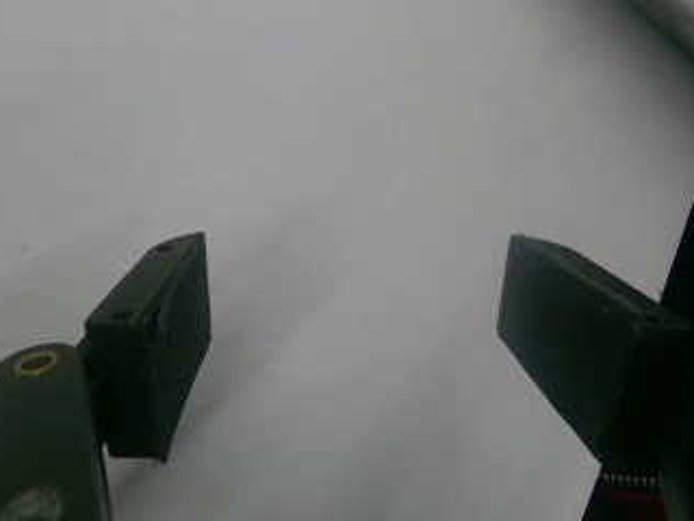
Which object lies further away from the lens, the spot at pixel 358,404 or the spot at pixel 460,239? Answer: the spot at pixel 460,239
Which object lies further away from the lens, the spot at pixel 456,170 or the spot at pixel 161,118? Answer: the spot at pixel 456,170
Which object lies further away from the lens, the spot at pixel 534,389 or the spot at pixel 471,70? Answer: the spot at pixel 471,70
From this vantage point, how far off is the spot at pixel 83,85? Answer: 15.1 cm
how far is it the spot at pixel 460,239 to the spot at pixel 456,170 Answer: 3.4 cm
